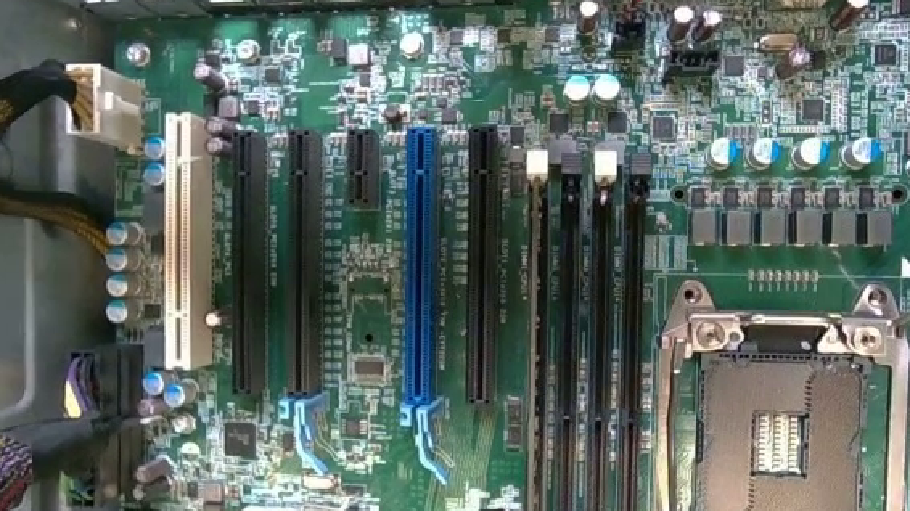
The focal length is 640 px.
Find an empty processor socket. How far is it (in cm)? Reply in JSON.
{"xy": [782, 437], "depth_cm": 20.2}
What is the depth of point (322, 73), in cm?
21.9
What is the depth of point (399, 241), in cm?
21.8
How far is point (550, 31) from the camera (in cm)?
20.8
